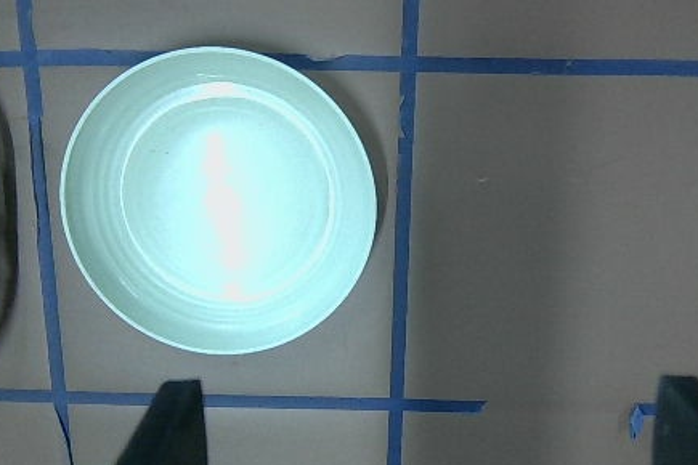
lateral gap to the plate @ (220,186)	Left 118 millimetres
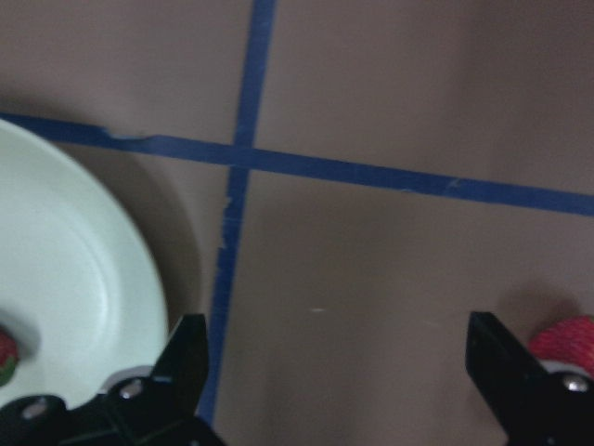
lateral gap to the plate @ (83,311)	Left 124 millimetres
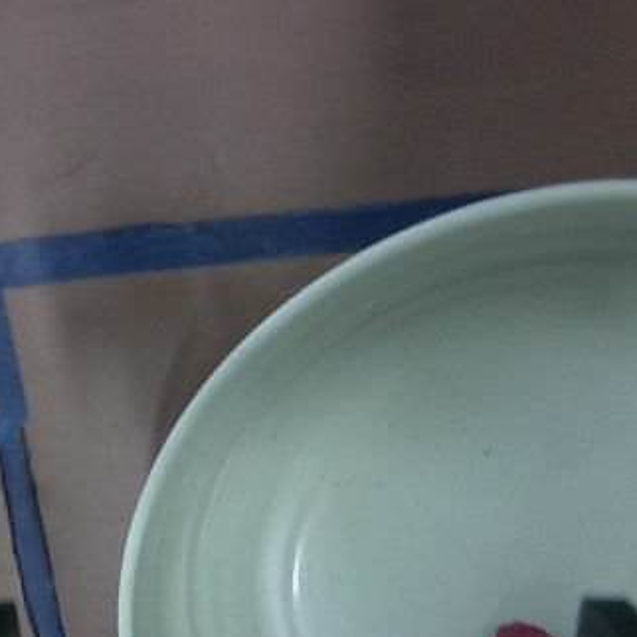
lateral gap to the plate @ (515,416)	Right 50 millimetres
